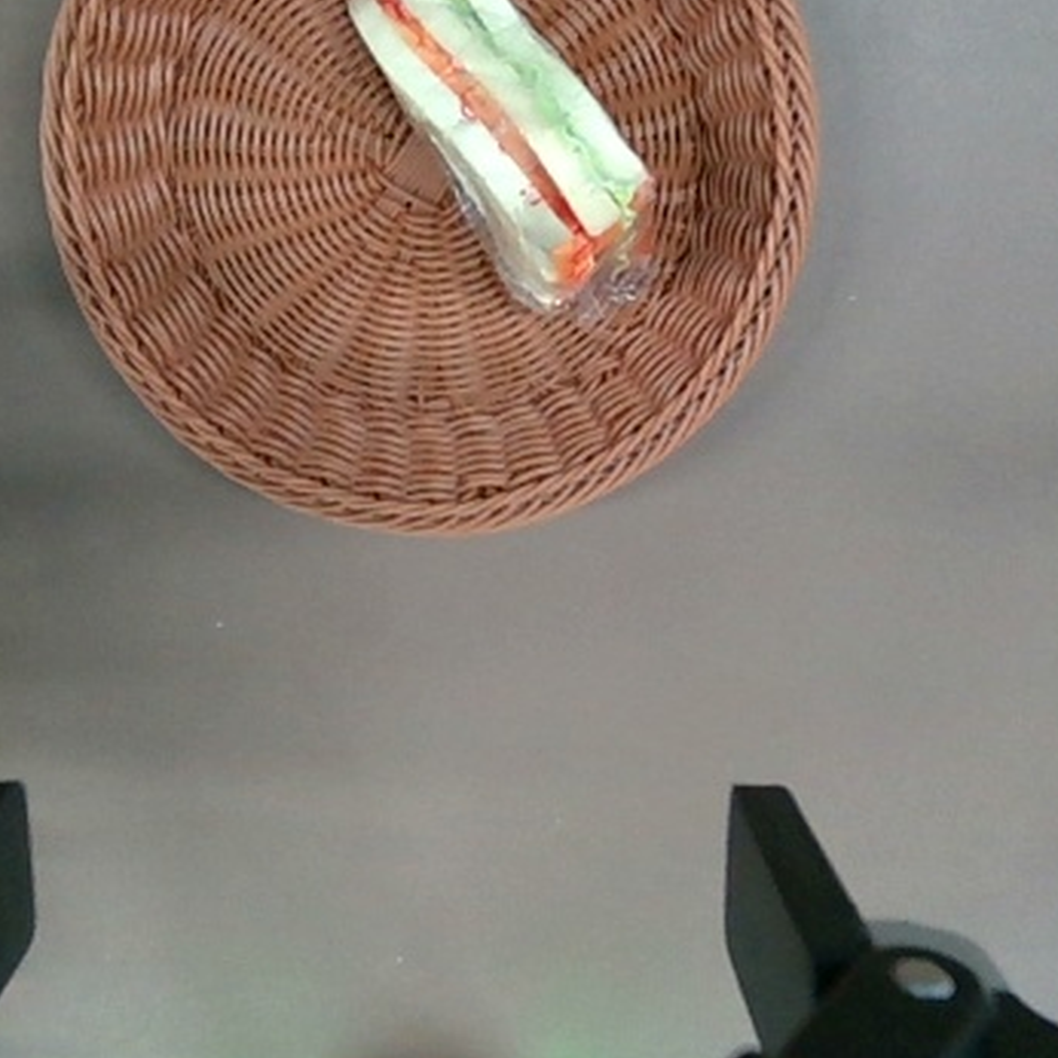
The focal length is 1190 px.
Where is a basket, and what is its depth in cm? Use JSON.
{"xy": [279, 276], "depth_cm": 50.3}
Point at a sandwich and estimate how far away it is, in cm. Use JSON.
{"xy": [551, 184], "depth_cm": 39.1}
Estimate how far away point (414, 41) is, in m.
0.426
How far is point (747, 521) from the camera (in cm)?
54.1
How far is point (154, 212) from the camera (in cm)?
48.9
